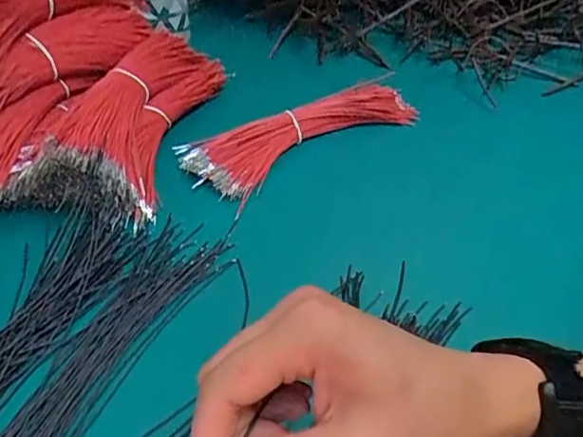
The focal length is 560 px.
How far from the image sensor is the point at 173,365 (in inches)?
14.09

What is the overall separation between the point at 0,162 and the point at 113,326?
0.163 m

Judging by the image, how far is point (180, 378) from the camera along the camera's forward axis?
351mm

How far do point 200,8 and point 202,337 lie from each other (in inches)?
19.56

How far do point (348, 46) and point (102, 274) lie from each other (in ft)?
1.277

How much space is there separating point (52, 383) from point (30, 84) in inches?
9.64

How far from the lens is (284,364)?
20.4cm

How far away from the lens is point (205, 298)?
0.395 meters

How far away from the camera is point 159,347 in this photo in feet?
1.198

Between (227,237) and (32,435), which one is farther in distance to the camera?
(227,237)

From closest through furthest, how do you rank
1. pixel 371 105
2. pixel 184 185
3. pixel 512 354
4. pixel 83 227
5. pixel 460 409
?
pixel 460 409 → pixel 512 354 → pixel 83 227 → pixel 184 185 → pixel 371 105

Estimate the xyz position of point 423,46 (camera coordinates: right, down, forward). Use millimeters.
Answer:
(152, -200, 644)

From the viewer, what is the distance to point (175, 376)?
35.2 cm

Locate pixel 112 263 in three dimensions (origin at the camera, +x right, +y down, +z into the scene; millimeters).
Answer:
(-131, 33, 405)

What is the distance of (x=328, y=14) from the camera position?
617 millimetres

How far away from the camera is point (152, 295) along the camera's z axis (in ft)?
1.284

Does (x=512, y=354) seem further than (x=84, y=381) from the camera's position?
No

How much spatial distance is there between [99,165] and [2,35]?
0.432ft

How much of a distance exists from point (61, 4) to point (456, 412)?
0.498m

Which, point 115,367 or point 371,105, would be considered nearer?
point 115,367

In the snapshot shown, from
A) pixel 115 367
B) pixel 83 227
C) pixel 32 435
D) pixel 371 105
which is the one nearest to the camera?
pixel 32 435

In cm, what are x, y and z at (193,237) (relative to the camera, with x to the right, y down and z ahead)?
(-7.6, 1.4, 43.1)

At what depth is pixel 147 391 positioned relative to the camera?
343 millimetres
